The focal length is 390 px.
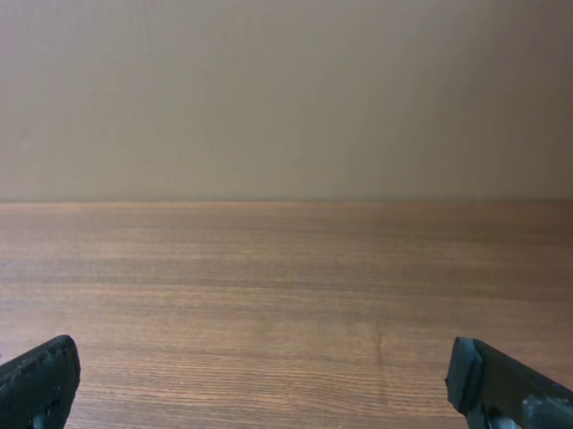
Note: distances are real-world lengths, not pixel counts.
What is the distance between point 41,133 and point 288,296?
49.6 centimetres

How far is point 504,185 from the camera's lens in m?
0.62

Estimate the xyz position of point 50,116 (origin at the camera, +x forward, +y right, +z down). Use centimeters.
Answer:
(59.6, -37.4, -15.6)

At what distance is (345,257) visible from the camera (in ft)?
1.58

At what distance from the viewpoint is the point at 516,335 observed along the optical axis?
35.7 centimetres

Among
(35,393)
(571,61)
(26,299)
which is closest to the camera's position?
(35,393)

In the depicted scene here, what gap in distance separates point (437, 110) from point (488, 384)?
552mm

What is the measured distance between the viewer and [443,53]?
1.760 feet

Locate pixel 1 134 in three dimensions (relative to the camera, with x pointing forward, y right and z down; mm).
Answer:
(612, -467, -132)

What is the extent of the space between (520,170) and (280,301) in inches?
17.65

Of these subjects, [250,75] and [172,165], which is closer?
[250,75]

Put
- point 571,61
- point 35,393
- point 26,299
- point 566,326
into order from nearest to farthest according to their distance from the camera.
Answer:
point 35,393
point 566,326
point 26,299
point 571,61

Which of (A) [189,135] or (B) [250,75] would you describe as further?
(A) [189,135]

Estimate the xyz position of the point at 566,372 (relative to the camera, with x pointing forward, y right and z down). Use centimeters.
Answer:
(32.0, 22.6, 12.8)

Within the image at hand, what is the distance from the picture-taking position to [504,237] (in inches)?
20.43

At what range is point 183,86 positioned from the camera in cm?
56.9

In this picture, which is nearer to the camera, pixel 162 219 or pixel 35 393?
pixel 35 393

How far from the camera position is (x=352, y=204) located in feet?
2.03

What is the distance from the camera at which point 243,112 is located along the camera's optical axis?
0.58 meters

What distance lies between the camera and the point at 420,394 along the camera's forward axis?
30.2cm

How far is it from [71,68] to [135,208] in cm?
23.0

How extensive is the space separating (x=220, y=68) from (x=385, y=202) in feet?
1.07

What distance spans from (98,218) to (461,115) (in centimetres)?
56.9
